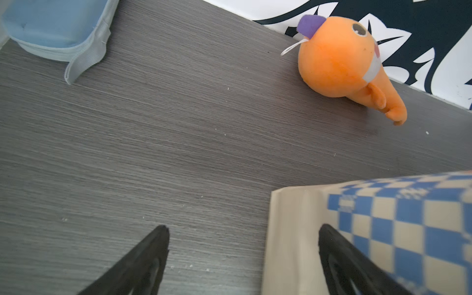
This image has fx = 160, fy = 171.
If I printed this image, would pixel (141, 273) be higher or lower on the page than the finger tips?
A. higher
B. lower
B
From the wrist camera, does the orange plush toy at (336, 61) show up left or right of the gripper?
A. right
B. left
A
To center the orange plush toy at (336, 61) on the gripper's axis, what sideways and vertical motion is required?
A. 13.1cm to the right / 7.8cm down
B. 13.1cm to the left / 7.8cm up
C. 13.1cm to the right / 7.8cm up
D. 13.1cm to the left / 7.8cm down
C
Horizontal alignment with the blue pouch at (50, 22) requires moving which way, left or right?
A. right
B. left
B
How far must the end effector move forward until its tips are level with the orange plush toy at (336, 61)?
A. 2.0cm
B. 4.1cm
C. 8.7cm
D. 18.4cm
D
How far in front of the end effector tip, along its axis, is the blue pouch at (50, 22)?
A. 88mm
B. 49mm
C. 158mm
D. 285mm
C
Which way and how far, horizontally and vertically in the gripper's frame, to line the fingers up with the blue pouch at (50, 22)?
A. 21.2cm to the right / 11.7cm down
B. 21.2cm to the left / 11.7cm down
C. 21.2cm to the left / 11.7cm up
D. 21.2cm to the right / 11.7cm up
C
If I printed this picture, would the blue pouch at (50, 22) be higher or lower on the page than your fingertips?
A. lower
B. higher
B
